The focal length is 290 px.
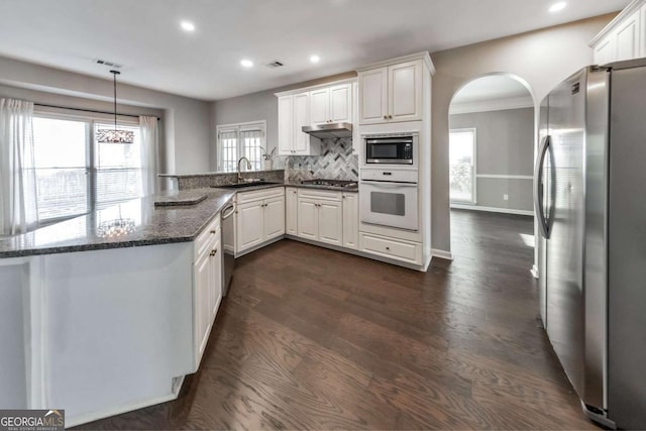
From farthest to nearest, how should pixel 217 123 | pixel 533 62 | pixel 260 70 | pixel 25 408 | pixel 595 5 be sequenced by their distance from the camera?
1. pixel 217 123
2. pixel 260 70
3. pixel 533 62
4. pixel 595 5
5. pixel 25 408

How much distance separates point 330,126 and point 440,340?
299 cm

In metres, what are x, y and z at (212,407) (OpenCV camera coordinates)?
(-0.56, 0.96, 1.44)

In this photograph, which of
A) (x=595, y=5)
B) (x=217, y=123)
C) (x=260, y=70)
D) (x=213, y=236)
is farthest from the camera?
(x=217, y=123)

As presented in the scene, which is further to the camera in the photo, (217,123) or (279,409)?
(217,123)

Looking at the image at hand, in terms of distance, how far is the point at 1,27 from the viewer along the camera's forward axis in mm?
3041

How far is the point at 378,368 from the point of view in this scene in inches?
67.5

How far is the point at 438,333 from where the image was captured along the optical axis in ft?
6.82

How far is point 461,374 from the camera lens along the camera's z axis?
1.66 meters

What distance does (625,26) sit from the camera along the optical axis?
220cm

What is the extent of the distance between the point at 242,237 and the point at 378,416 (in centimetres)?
279

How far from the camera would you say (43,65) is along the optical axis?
13.6ft

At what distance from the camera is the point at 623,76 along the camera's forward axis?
1.24 meters

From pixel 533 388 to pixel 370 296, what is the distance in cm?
135

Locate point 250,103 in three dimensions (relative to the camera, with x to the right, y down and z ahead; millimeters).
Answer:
(-1462, -2269, 5809)

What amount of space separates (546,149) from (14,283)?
286 cm

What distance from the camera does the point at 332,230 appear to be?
4016mm

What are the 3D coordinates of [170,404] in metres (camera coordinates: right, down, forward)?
(-0.78, 0.97, 1.47)

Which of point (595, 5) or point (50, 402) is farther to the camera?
point (595, 5)

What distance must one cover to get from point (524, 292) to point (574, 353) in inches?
56.0

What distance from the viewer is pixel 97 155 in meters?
5.30

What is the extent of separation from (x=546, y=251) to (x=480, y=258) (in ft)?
6.20

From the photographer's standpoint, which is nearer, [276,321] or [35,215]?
[276,321]
